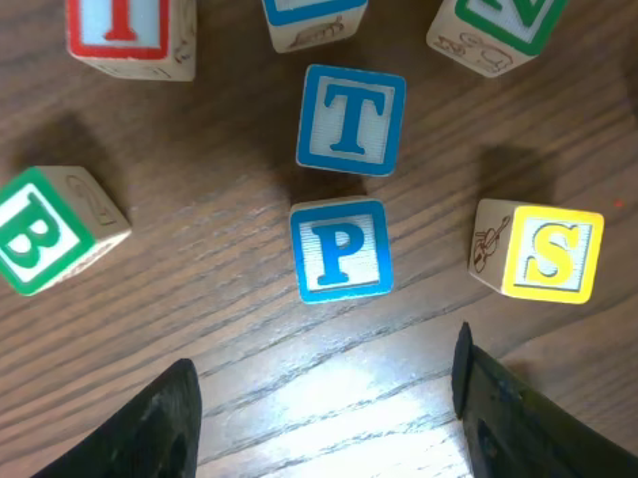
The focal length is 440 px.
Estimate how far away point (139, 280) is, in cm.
16.5
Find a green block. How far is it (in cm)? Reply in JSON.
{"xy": [517, 18], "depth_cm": 12.8}
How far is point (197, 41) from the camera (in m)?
0.15
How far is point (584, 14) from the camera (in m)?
0.16
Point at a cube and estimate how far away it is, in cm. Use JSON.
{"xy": [49, 224], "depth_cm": 13.1}
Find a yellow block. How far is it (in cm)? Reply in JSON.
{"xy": [554, 251], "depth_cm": 13.9}
